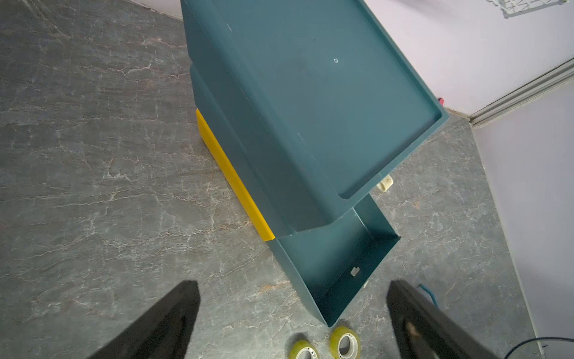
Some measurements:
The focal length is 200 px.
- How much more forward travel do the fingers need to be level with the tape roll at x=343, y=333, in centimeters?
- 11.3 cm
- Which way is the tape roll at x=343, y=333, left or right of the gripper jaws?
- right
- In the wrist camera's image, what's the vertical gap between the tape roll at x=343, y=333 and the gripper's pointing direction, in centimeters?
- 25.5 cm down
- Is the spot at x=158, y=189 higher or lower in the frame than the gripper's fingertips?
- higher
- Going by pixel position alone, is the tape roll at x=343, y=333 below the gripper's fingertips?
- yes
